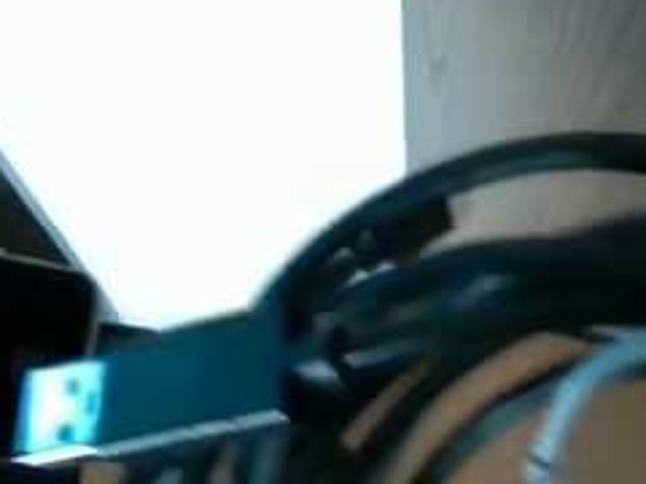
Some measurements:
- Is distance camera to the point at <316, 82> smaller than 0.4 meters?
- no
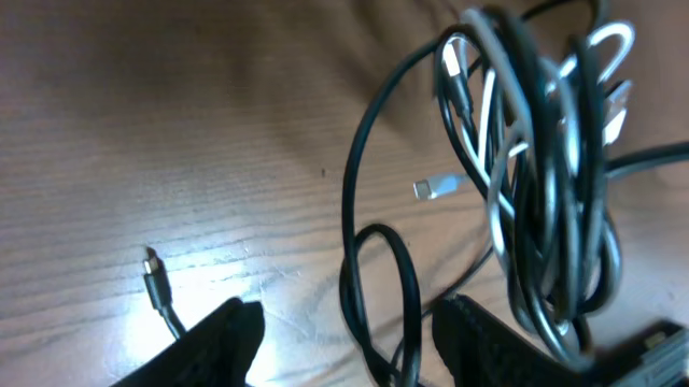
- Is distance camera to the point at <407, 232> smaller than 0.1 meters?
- no
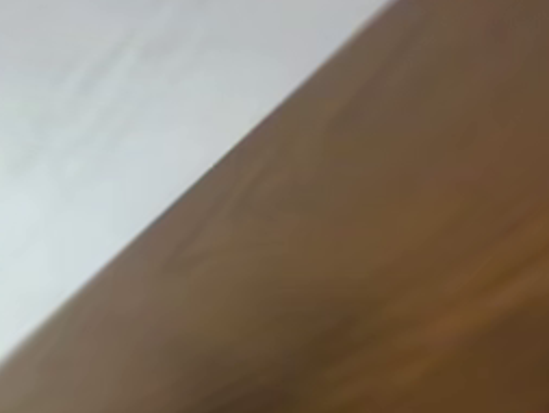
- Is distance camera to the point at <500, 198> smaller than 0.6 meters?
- yes
